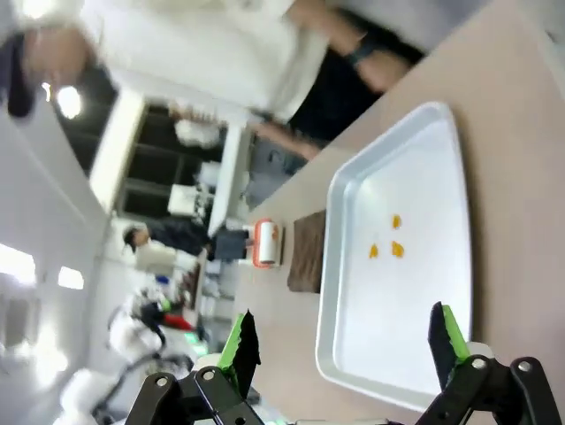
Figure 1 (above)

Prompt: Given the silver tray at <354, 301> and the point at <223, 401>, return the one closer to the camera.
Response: The point at <223, 401>

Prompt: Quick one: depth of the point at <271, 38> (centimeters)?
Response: About 57.9 cm

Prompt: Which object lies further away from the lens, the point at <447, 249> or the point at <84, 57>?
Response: The point at <84, 57>

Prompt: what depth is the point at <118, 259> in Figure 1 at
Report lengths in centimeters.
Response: About 489.8 cm

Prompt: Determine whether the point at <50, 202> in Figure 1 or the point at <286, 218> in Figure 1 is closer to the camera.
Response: The point at <286, 218> in Figure 1

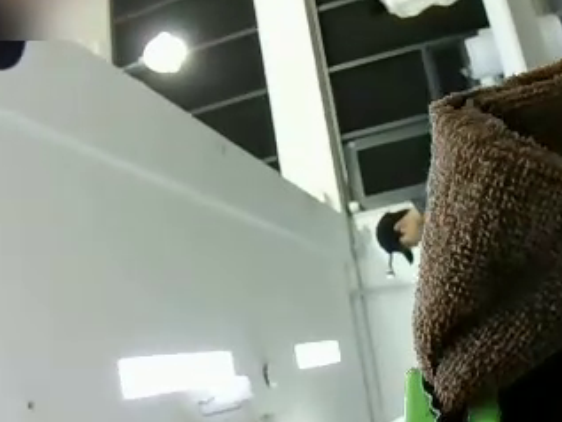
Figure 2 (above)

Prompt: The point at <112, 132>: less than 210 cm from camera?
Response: No

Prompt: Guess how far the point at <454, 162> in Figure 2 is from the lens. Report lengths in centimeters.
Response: About 11.9 cm

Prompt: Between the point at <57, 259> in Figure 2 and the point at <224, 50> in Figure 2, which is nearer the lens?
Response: The point at <57, 259> in Figure 2

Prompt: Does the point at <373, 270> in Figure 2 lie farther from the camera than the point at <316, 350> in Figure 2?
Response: Yes

